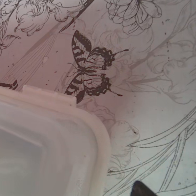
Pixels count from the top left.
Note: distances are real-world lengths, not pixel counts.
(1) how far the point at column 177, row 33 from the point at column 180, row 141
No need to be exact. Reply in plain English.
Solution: Somewhere around 9 centimetres.
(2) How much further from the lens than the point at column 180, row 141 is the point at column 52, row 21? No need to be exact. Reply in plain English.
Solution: It's 4 centimetres farther away.
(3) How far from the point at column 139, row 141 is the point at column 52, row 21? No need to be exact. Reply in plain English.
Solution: roughly 17 centimetres
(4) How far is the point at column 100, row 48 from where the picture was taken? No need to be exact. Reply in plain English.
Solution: Somewhere near 21 centimetres.
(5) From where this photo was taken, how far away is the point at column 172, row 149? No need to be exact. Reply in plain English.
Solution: It's about 19 centimetres away.
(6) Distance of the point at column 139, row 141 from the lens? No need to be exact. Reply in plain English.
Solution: Roughly 19 centimetres from the viewpoint.
